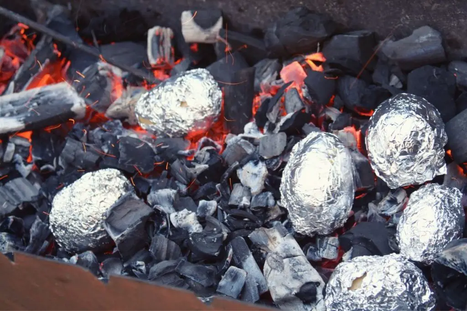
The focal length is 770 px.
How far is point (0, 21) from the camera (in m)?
0.93
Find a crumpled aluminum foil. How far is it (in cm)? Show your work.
Location: (318, 185)
Edges: (314, 233), (322, 132)
Size in the image = sqrt((322 - 314)^2 + (233 - 132)^2) = 101 px
Real size: about 9.1 cm
Distance = focal length * real size / size in the image = 770 * 9.1 / 101 = 69.4 cm
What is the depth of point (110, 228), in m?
0.72
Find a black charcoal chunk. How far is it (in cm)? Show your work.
Location: (298, 33)
Edges: (265, 43), (331, 20)
Size in the image = sqrt((331 - 265)^2 + (43 - 20)^2) = 70 px
Real size: about 7.4 cm
Distance = focal length * real size / size in the image = 770 * 7.4 / 70 = 81.4 cm
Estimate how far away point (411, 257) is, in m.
0.66
